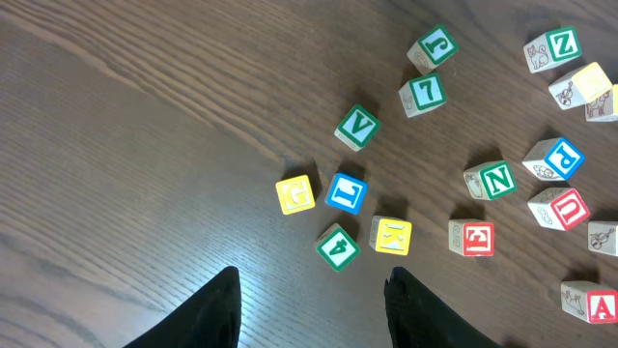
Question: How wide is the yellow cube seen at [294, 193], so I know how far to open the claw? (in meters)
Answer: My estimate is 0.029 m.

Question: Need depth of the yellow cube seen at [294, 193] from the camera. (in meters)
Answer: Somewhere near 0.283 m.

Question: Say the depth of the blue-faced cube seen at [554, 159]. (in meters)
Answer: That's 0.290 m.

